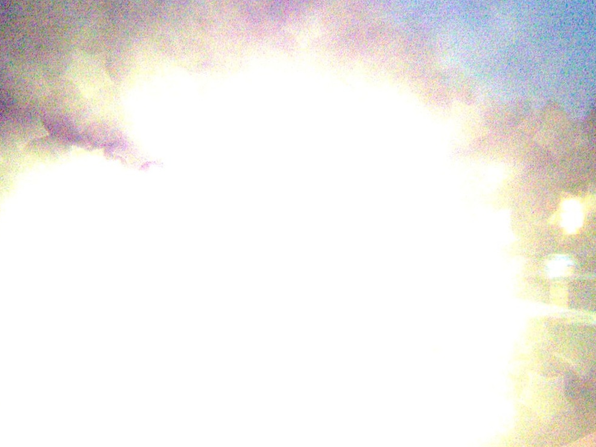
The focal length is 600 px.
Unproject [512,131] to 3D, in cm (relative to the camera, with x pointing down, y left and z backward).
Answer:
(-888, -2135, -6160)

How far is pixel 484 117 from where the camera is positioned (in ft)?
182

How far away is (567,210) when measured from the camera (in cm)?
2793

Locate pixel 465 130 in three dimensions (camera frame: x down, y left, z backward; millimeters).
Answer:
(-7323, -13691, -50472)

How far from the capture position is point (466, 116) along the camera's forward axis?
47.7 metres

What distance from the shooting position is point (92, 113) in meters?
20.2

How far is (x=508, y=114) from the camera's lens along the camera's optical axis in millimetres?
69373

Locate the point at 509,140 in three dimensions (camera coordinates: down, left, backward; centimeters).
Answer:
(-710, -1885, -5515)

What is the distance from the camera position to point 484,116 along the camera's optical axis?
5545cm

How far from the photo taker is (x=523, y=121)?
6111 centimetres

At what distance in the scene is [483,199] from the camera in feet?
186

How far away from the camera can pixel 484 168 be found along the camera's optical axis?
53289 millimetres

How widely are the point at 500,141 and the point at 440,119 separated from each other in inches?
632
